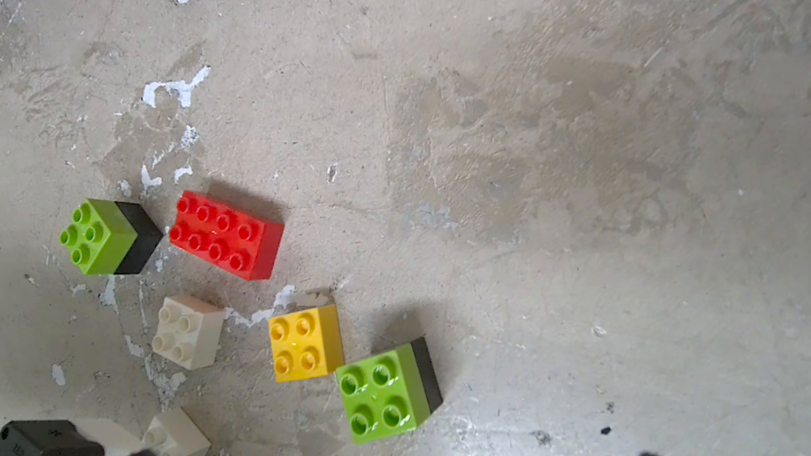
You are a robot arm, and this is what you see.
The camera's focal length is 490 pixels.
[INFO] the white brick located at (x=187, y=321) breadth: 4 cm
